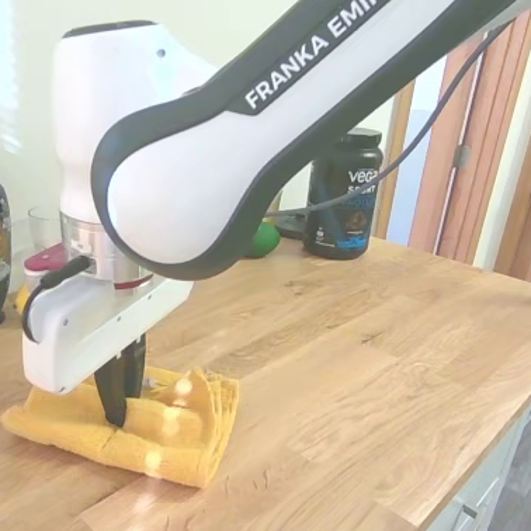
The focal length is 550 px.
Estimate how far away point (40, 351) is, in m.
0.408
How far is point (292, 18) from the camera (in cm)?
25.4
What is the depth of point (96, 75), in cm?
35.9
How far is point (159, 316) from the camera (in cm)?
52.2
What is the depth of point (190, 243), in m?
0.295
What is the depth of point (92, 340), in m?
0.436
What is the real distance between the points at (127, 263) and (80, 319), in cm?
5.5
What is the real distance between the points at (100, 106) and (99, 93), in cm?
0.8
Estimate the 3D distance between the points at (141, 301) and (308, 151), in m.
0.250
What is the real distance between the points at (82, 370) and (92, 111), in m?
0.195
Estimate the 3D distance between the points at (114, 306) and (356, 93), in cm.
26.6
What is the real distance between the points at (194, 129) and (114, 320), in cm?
21.9
